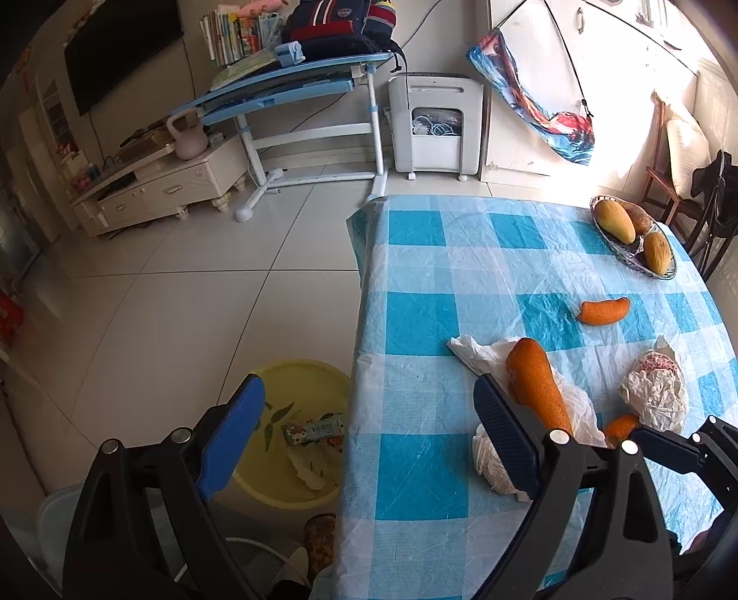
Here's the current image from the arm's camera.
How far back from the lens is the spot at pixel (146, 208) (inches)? 47.0
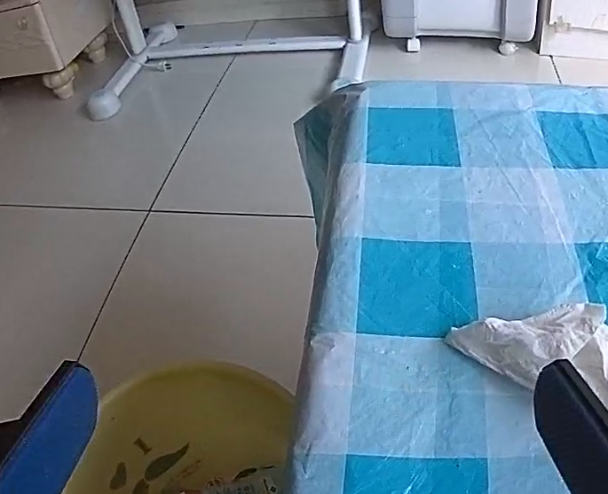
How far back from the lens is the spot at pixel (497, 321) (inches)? 8.4
